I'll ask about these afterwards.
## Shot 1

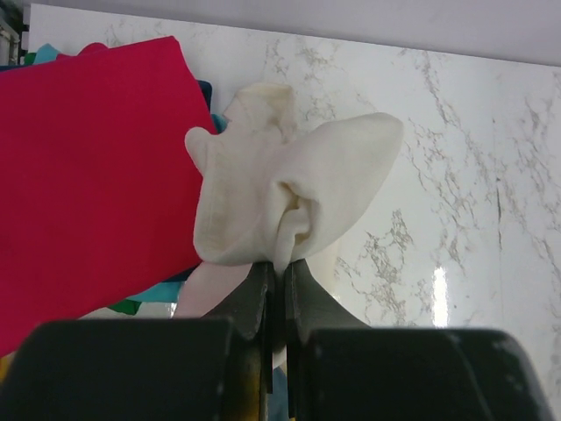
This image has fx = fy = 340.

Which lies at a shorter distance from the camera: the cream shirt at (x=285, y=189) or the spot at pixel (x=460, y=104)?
Of the cream shirt at (x=285, y=189) and the spot at pixel (x=460, y=104), the lower depth value goes to the cream shirt at (x=285, y=189).

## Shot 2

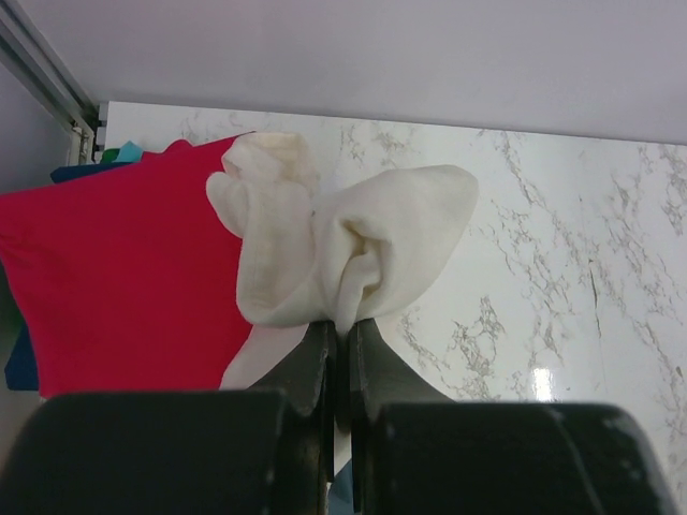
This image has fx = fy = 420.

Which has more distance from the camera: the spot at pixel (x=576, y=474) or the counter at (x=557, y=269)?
Of the two, the counter at (x=557, y=269) and the spot at pixel (x=576, y=474), the farther is the counter at (x=557, y=269).

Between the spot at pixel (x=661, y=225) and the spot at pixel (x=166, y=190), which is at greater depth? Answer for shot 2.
Given the spot at pixel (x=661, y=225) and the spot at pixel (x=166, y=190), the farther one from the lens is the spot at pixel (x=661, y=225).

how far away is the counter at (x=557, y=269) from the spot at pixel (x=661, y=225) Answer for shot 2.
The distance of the spot at pixel (x=661, y=225) from the counter at (x=557, y=269) is about 7.2 in.

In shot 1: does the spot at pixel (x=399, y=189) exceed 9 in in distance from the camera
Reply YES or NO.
YES.

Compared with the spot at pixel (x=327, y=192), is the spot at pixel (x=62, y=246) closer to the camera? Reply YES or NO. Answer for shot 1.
NO.

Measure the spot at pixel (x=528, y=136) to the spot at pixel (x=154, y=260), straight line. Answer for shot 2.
Going straight from the spot at pixel (x=528, y=136) to the spot at pixel (x=154, y=260) covers 19.0 in.

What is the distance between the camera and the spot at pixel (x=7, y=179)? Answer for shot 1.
The distance between the lens and the spot at pixel (x=7, y=179) is 10.2 in.

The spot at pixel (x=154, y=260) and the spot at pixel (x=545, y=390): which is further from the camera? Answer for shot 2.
Of the spot at pixel (x=154, y=260) and the spot at pixel (x=545, y=390), the more remote from the camera is the spot at pixel (x=545, y=390).

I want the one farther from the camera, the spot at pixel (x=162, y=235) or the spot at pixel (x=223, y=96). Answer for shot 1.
Between the spot at pixel (x=162, y=235) and the spot at pixel (x=223, y=96), the object deeper in the scene is the spot at pixel (x=223, y=96).

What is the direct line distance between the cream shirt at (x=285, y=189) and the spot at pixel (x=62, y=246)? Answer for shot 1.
The cream shirt at (x=285, y=189) and the spot at pixel (x=62, y=246) sit about 8.9 in from each other.

